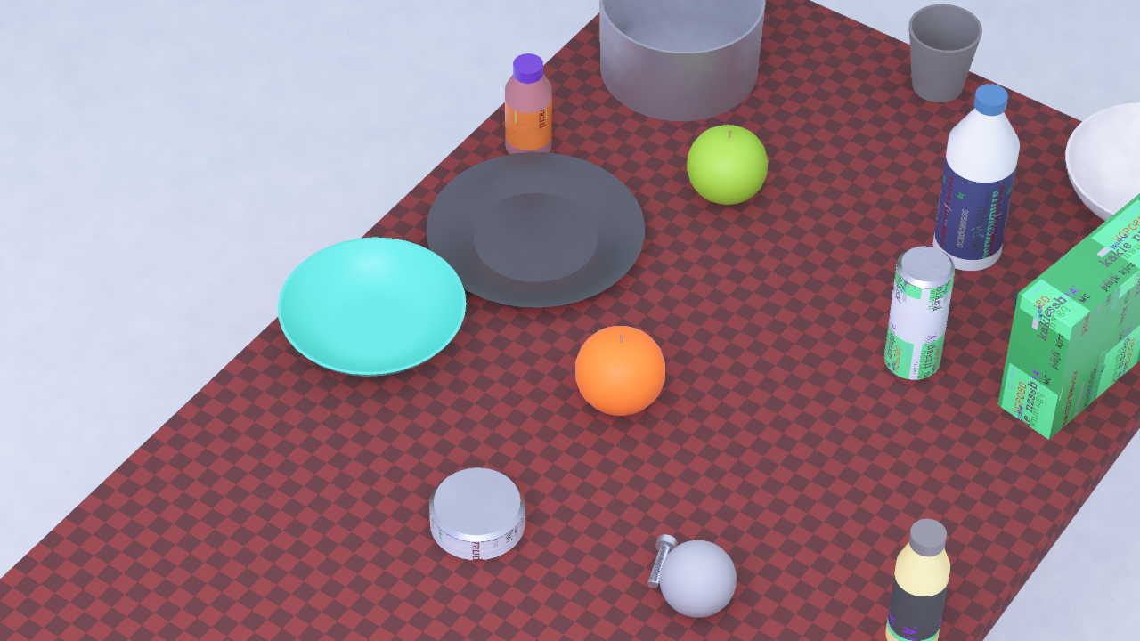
Input: The can @ (918, 312) is how far from the camera? Use feet. Use a full sentence.
Output: The distance from the camera to the can @ (918, 312) is 8.3 feet.
Input: How much distance lies between the cup @ (942, 50) and the can @ (918, 312), point to point? Use feet. Use a full sentence.
Output: distance from the cup @ (942, 50) to the can @ (918, 312) is roughly 1.3 feet
Input: Is the bowl @ (371, 306) out past 20 feet from the camera?
Output: no
Input: depth from camera for point (930, 261)
Use feet. Use a full sentence.
Output: Point (930, 261) is at a depth of 8.3 feet.
Input: Can you measure point (890, 532) to the bowl @ (371, 306)? Use feet. Use a full sentence.
Output: In the real scene, point (890, 532) and the bowl @ (371, 306) are separated by 1.8 feet, point to point.
Input: What's the camera-distance offset of point (104, 208) beyond point (890, 532)? Use feet. Use a full sentence.
Output: Taking point (890, 532) as the reference, point (104, 208) is farther away by 4.6 feet.
